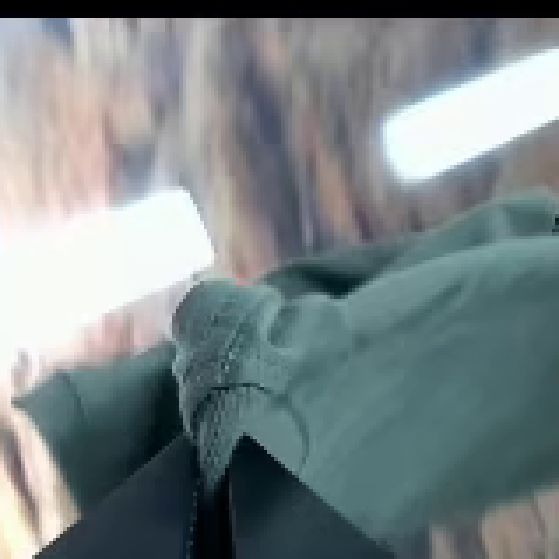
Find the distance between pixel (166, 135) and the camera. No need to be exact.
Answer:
I'd estimate 0.56 m.
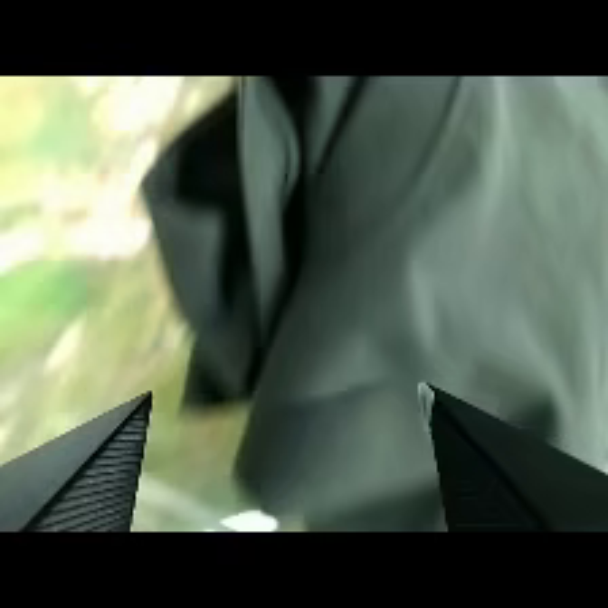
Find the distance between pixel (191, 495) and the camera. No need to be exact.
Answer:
I'd estimate 0.25 m.
